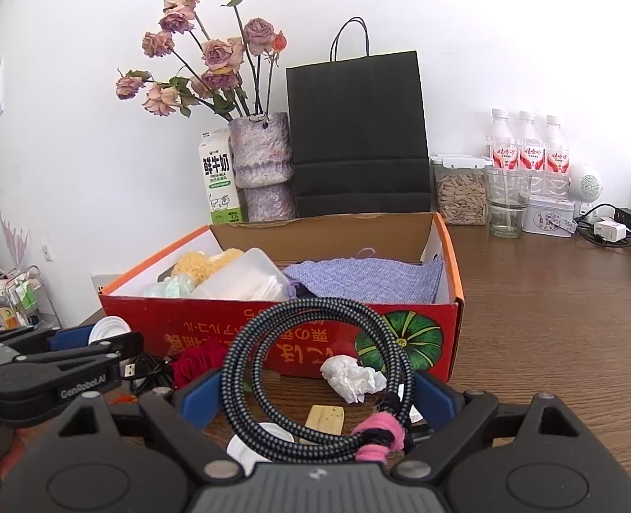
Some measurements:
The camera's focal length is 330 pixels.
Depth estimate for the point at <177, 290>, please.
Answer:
The point at <177, 290> sits about 30.9 centimetres away.
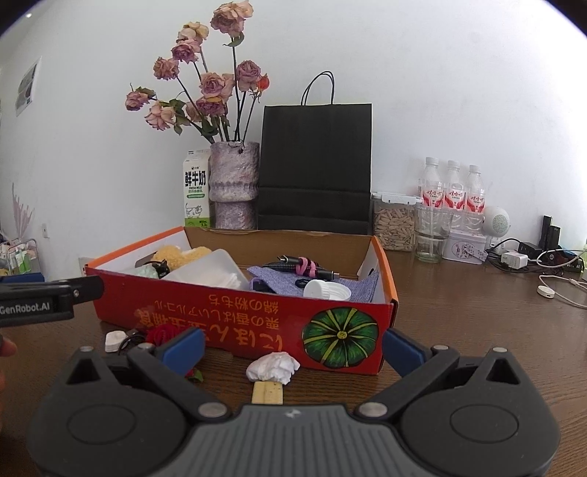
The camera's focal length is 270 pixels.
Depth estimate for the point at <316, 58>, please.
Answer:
The point at <316, 58> sits about 57.8 centimetres away.
